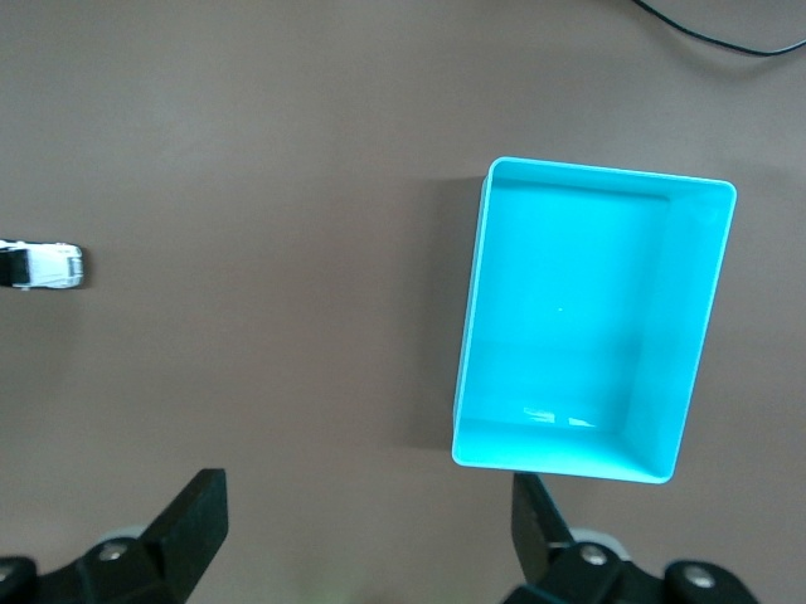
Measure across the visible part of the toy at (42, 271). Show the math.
True size ≈ 5.1 cm
Edge pixels: (42, 243), (42, 288)
Size in the image = 288 - 243 = 45 px
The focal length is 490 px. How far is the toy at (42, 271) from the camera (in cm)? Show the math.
Distance = focal length × true size / size in the image = 490 × 5.1 / 45 = 55.5 cm
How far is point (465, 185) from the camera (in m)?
0.56
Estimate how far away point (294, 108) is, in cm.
54.4
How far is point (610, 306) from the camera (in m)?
0.59
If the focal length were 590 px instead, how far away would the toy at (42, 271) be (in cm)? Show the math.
Distance = focal length × true size / size in the image = 590 × 5.1 / 45 = 66.9 cm
